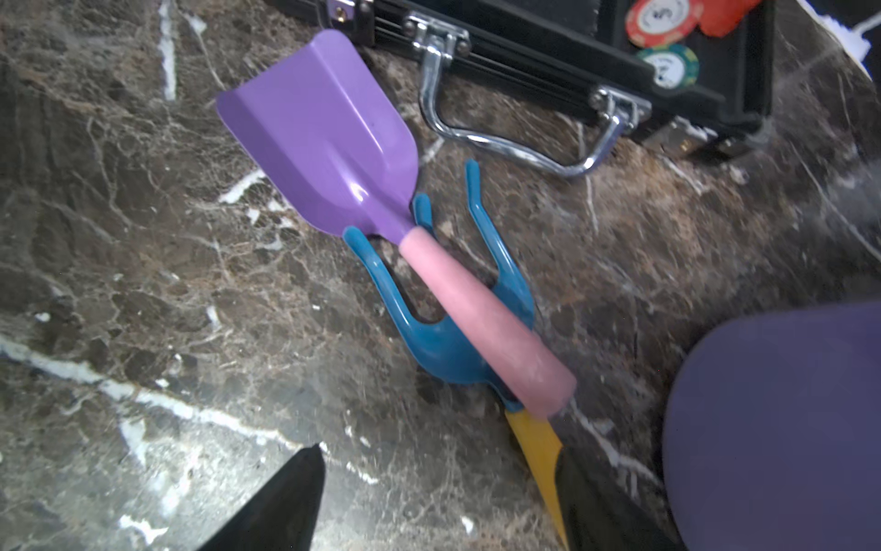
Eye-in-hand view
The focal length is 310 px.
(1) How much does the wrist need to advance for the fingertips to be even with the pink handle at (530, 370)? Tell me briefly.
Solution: Approximately 41 mm.
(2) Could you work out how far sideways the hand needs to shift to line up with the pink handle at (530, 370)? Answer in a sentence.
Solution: I'd say 40 mm right.
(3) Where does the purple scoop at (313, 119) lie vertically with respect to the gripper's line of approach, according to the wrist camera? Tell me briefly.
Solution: Approximately 87 mm up.
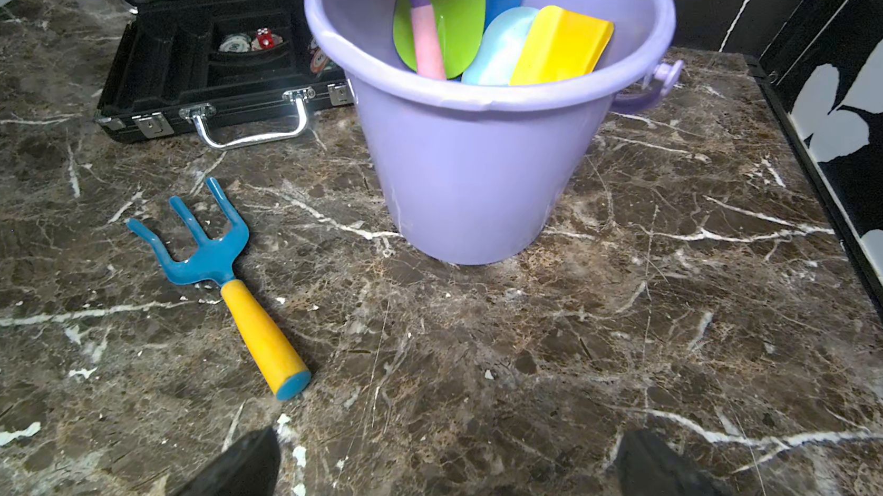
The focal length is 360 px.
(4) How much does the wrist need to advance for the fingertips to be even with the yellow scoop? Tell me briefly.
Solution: Approximately 225 mm.
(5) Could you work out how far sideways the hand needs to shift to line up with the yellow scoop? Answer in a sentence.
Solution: I'd say 85 mm right.
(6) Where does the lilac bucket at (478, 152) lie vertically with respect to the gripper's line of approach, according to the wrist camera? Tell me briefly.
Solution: Approximately 44 mm up.
